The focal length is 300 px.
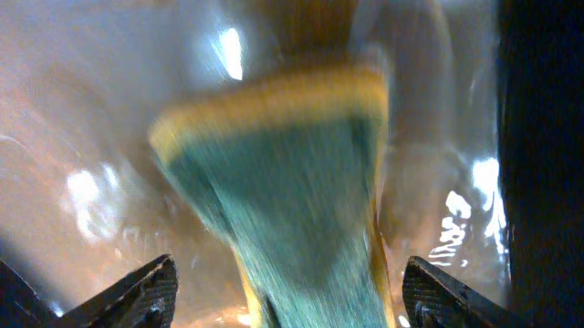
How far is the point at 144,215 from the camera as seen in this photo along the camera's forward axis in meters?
0.10

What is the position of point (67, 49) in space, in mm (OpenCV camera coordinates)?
(-60, -31, 79)

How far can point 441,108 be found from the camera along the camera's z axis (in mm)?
86

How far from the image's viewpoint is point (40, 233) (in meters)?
0.11

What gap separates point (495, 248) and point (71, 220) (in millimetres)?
155

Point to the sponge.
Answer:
(284, 182)

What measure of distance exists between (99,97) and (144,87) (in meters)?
0.01

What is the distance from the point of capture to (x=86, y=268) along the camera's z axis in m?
0.12

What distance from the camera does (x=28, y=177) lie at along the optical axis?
0.10 metres

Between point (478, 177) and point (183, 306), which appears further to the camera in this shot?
point (183, 306)

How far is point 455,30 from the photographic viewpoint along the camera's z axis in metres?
0.08

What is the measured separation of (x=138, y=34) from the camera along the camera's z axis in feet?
0.26

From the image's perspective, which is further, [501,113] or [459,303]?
[501,113]

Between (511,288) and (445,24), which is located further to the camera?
(511,288)

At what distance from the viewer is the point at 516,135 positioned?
8.9 cm

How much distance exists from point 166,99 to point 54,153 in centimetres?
4.3

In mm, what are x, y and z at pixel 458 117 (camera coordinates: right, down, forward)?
(50, -13, 87)

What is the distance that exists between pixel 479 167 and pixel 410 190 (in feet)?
0.07
